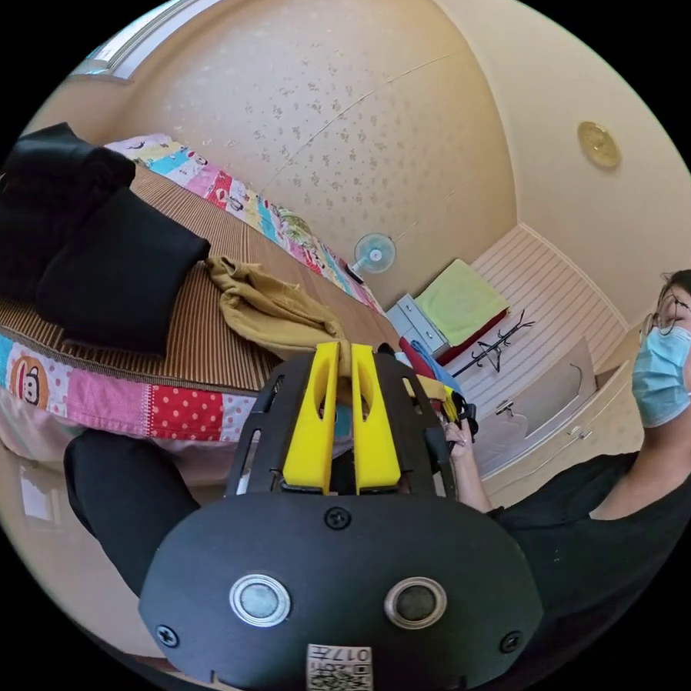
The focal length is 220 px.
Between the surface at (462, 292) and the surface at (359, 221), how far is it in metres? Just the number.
1.65
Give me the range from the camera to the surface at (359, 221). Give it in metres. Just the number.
1.96
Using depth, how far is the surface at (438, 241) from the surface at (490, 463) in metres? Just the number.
2.87
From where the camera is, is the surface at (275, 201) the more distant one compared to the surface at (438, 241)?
Nope
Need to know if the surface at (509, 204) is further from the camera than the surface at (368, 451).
Yep
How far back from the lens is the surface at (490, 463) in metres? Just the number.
2.08
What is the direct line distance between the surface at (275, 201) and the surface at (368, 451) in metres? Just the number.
2.03
